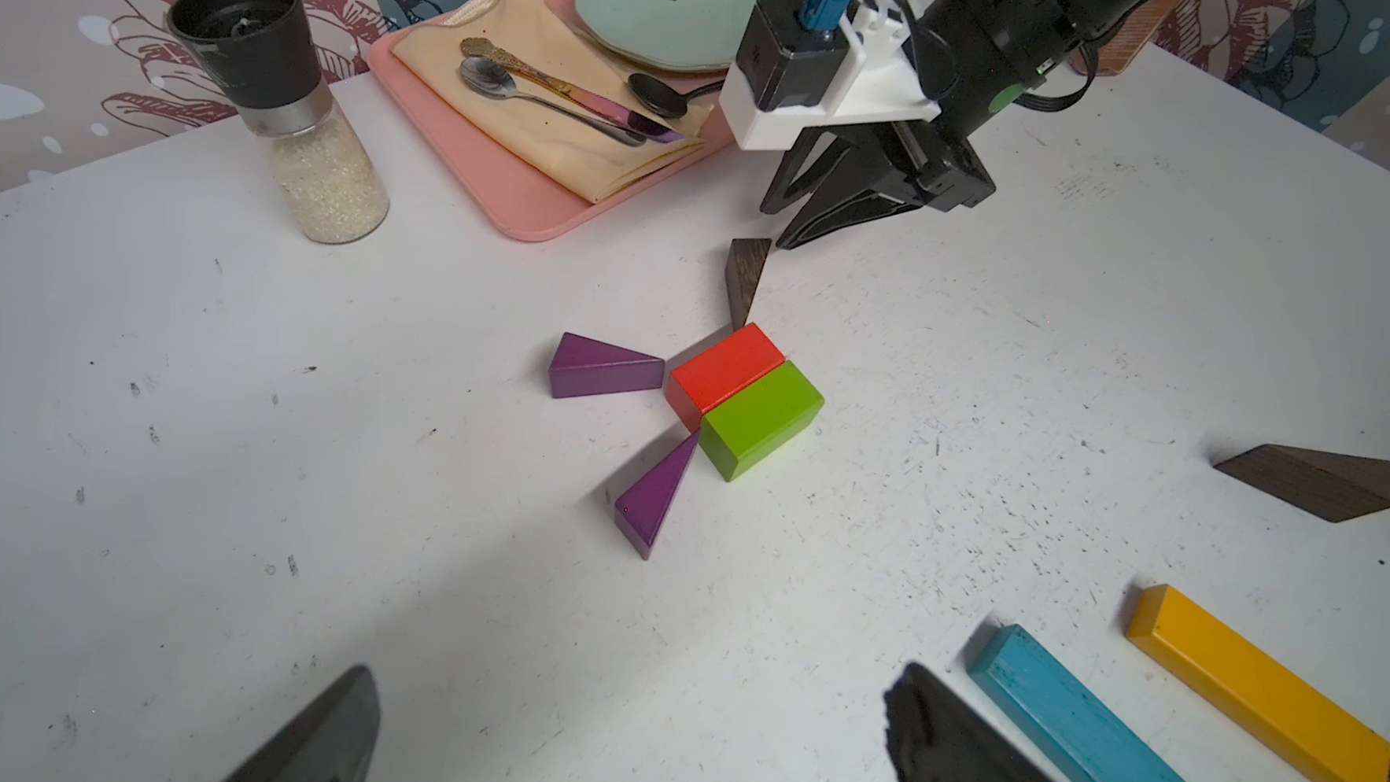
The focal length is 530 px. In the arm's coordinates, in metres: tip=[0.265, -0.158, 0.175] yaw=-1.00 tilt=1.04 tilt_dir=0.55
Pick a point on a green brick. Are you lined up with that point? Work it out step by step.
Green brick: pixel (779, 404)
Going straight down, the gripper lands at: (620, 722)
Offset right in the image ≈ 0.082 m
Offset up in the image ≈ 0.133 m
Image right, in the arm's axes = (cos(yaw), sin(yaw)) = (cos(-1.00), sin(-1.00)) = (0.540, -0.841)
Image up, in the arm's axes = (-sin(yaw), cos(yaw)) = (0.841, 0.540)
Move = offset right * image right + offset up * image up = 0.082 * (0.540, -0.841) + 0.133 * (0.841, 0.540) = (0.156, 0.003) m
New position = tip + move = (0.265, -0.158) + (0.156, 0.003) = (0.421, -0.155) m
Distance to move = sqrt(0.156^2 + 0.003^2) = 0.156 m
Lined up (within 0.02 m)? 0.156 >= 0.02, so no
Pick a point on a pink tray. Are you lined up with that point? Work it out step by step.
Pink tray: pixel (532, 208)
Going straight down, the gripper lands at: (620, 722)
Offset right in the image ≈ -0.064 m
Offset up in the image ≈ 0.296 m
Image right, in the arm's axes = (cos(yaw), sin(yaw)) = (cos(-1.00), sin(-1.00)) = (0.540, -0.841)
Image up, in the arm's axes = (-sin(yaw), cos(yaw)) = (0.841, 0.540)
Move = offset right * image right + offset up * image up = -0.064 * (0.540, -0.841) + 0.296 * (0.841, 0.540) = (0.214, 0.214) m
New position = tip + move = (0.265, -0.158) + (0.214, 0.214) = (0.479, 0.056) m
Distance to move = sqrt(0.214^2 + 0.214^2) = 0.303 m
Lined up (within 0.02 m)? 0.303 >= 0.02, so no
